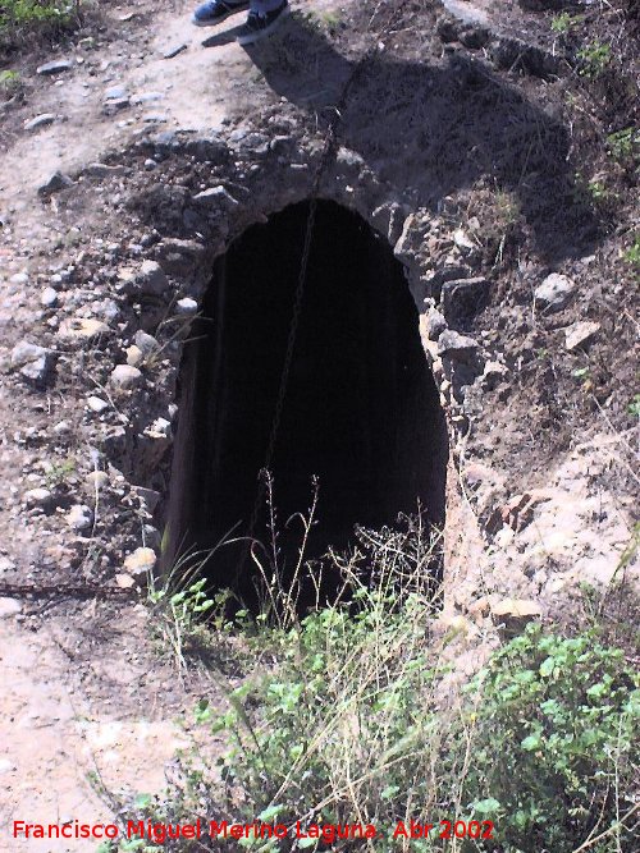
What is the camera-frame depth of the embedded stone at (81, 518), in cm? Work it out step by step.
Opposite edges: (79, 504), (79, 533)
True size across the view ≈ 11.7 cm
Size in the image = 533 - 504 = 29 px
Focal length ≈ 1060 px
Distance from the camera = focal length * true size / size in the image = 1060 * 11.7 / 29 = 427.7 cm
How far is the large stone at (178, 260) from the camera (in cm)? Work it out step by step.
Opposite edges: (157, 257), (204, 257)
True size across the view ≈ 24.0 cm
Size in the image = 204 - 157 = 47 px
Distance from the camera = focal length * true size / size in the image = 1060 * 24.0 / 47 = 541.3 cm
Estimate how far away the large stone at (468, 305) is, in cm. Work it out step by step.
Opposite edges: (463, 278), (463, 328)
True size across the view ≈ 24.2 cm
Size in the image = 328 - 278 = 50 px
Distance from the camera = focal length * true size / size in the image = 1060 * 24.2 / 50 = 513.0 cm
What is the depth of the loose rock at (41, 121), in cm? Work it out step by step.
Opposite edges: (23, 128), (55, 115)
True size across the view ≈ 19.6 cm
Size in the image = sqrt((55 - 23)^2 + (128 - 115)^2) = 35 px
Distance from the camera = focal length * true size / size in the image = 1060 * 19.6 / 35 = 593.6 cm
